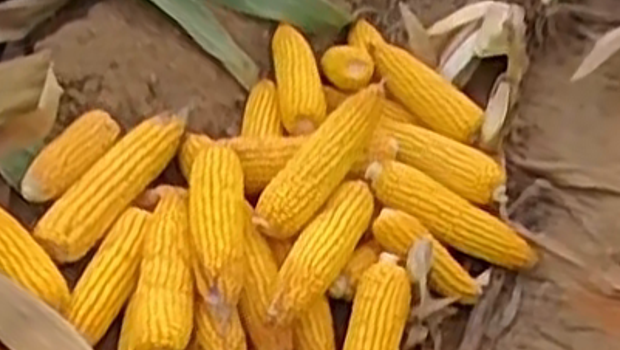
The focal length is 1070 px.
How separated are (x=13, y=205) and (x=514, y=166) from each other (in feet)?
1.934

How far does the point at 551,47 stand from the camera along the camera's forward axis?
1405mm

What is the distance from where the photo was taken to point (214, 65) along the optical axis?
1.281 meters

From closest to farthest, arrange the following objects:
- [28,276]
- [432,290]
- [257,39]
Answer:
1. [28,276]
2. [432,290]
3. [257,39]

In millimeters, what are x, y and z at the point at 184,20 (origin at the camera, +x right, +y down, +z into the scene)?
(-150, -185, 1282)

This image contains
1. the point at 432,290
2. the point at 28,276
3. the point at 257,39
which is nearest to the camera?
the point at 28,276

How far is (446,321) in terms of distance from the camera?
1.113 m

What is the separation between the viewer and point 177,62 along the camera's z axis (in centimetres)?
124.6

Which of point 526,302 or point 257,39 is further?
point 257,39

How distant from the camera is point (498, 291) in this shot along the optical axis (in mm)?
1166

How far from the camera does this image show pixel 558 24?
1.406 meters

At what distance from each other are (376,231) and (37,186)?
358mm

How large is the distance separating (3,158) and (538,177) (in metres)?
0.618

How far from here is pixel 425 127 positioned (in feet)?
3.985

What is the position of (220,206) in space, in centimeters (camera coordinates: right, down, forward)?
(-8.9, 3.2, 106.6)

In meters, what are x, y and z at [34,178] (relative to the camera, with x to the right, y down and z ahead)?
(-0.282, 0.004, 1.096)

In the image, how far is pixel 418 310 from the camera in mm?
1101

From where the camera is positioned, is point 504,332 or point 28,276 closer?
point 28,276

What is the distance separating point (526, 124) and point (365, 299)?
38.0 cm

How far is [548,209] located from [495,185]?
0.133 metres

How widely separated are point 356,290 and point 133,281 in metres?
0.223

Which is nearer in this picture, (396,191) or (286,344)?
(286,344)

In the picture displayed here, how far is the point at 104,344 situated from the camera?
103.0 cm
